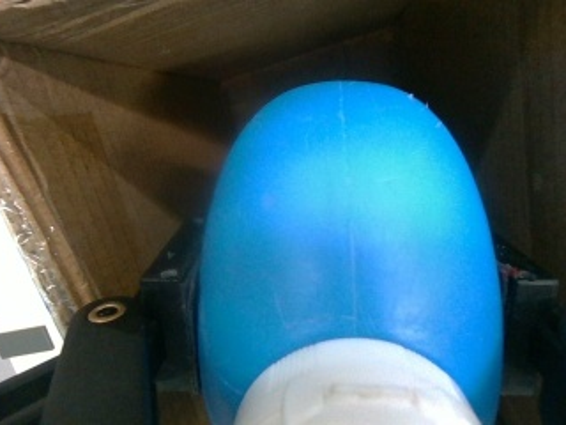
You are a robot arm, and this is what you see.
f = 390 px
For this image, determine the depth of the point at (227, 139). Report lengths in meters.
Roughly 0.194 m from the viewpoint.

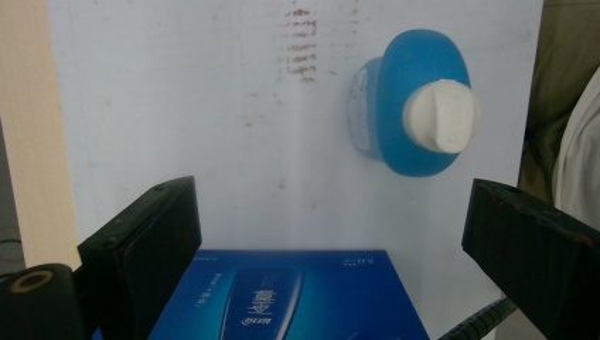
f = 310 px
For this image, determine the depth of the point at (74, 55). Report lengths in meters.
Roughly 0.320 m from the viewpoint.

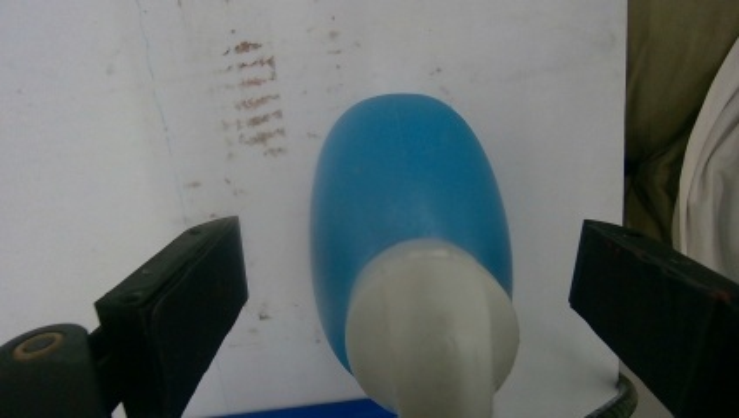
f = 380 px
For this image, determine the depth of the point at (415, 195). Report lengths in meters.
Roughly 0.084 m from the viewpoint.

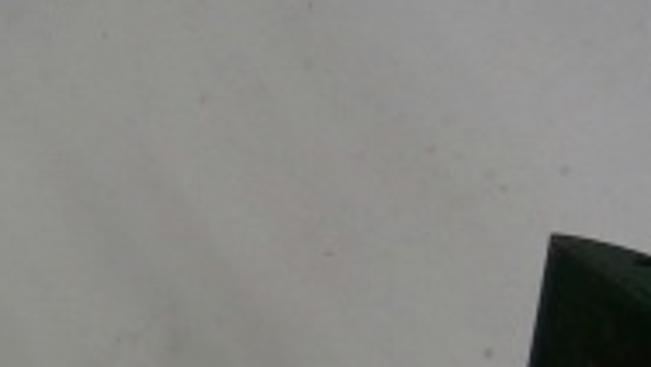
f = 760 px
For this image, determine the depth of the point at (410, 133). Report lengths in meters.
Roughly 0.240 m from the viewpoint.

